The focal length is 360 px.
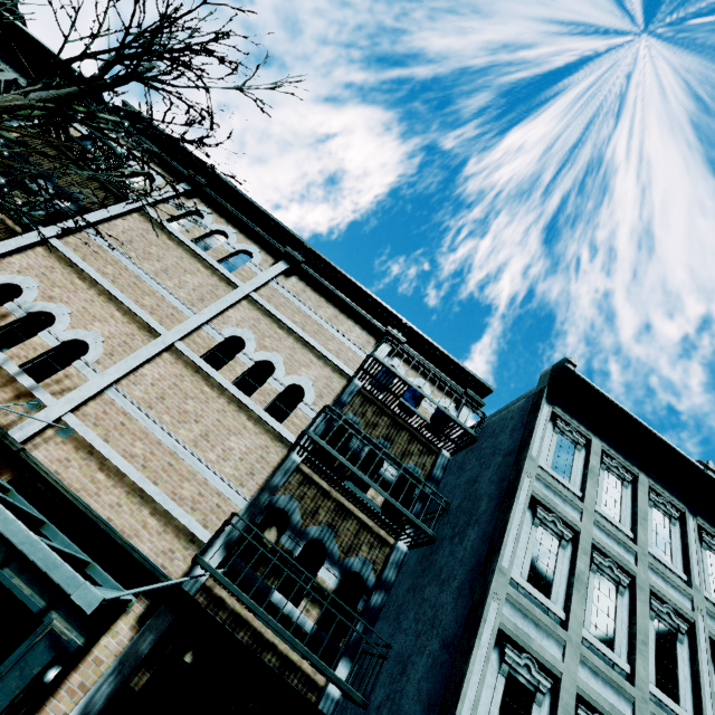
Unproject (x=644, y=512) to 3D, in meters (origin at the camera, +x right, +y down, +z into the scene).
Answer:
(7.63, 4.12, 9.52)

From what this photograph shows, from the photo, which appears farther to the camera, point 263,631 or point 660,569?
point 660,569

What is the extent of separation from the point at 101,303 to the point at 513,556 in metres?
10.7

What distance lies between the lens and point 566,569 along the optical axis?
797 centimetres

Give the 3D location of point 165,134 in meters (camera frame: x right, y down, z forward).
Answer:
(-3.38, -3.94, 6.31)

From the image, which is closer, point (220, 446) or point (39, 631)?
point (39, 631)

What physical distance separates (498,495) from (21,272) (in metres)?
12.4

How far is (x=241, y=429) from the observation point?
25.9ft

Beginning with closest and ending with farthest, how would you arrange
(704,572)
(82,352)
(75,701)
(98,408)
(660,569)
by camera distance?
1. (75,701)
2. (98,408)
3. (82,352)
4. (660,569)
5. (704,572)

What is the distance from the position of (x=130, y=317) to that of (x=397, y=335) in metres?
6.94

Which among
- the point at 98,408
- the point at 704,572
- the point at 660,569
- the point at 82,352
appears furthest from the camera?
the point at 704,572

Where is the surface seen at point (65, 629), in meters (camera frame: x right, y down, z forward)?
(-4.44, 4.13, 5.43)

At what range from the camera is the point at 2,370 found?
6836mm

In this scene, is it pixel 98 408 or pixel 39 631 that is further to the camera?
pixel 98 408

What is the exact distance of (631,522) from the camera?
30.8ft

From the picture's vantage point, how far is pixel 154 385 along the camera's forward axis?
7715mm

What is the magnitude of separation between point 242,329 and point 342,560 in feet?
19.4

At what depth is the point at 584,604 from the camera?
7445 mm

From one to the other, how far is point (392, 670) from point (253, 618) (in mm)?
3921

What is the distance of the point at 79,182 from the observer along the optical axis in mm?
9914

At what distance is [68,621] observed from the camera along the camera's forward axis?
554cm

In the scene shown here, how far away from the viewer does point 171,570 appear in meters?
6.16

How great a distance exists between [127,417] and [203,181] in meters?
7.88
